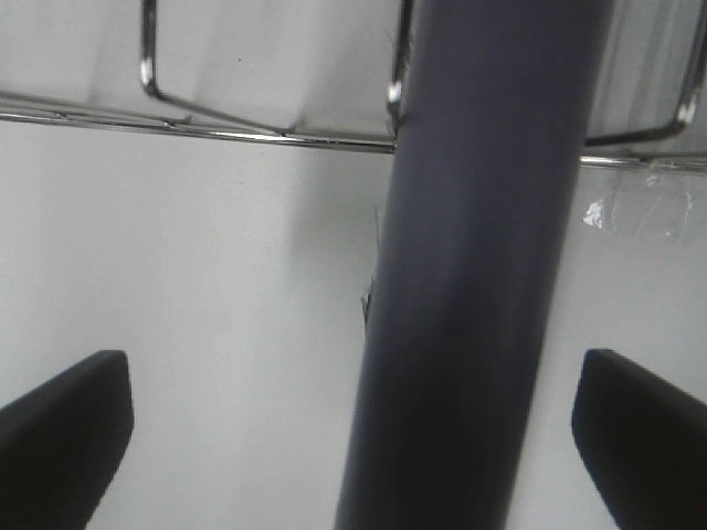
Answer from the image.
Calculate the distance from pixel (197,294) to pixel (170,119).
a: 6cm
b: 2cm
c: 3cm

a: 6cm

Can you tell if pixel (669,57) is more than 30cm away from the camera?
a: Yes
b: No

b: No

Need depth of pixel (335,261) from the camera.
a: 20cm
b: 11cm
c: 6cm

a: 20cm

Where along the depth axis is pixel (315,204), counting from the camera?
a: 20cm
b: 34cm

a: 20cm

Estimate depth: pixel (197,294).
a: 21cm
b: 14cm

a: 21cm

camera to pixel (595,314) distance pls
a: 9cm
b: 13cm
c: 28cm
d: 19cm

d: 19cm

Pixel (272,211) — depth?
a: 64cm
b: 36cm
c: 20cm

c: 20cm

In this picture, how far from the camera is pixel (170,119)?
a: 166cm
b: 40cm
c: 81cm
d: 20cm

d: 20cm

